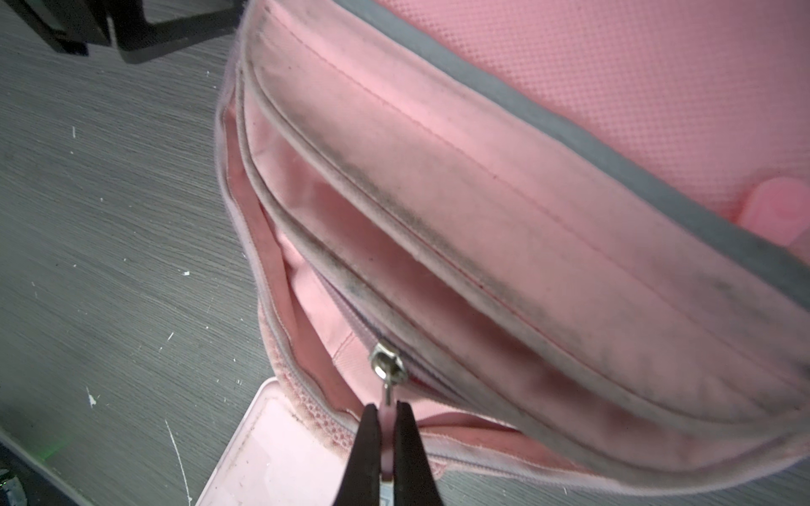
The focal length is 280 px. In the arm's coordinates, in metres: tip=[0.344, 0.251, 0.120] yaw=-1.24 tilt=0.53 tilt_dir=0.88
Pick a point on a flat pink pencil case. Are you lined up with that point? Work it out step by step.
Flat pink pencil case: at (271, 460)
Going straight down, the gripper lands at: (430, 331)
Error right in the picture ~ -0.107 m
Error up in the picture ~ -0.086 m
Picture right, in the arm's axes = (cos(yaw), sin(yaw)) = (cos(-1.24), sin(-1.24)) = (0.325, -0.946)
Picture up, in the arm's axes = (-sin(yaw), cos(yaw)) = (0.946, 0.325)
Move = error right * picture right + error up * picture up = -0.107 * (0.325, -0.946) + (-0.086) * (0.946, 0.325) = (-0.116, 0.073) m
New position = tip + move = (0.344, 0.251) + (-0.116, 0.073) = (0.228, 0.324) m
Distance to move = sqrt((-0.116)**2 + 0.073**2) = 0.137 m
Lined up (within 0.02 m)? 0.137 >= 0.02, so no
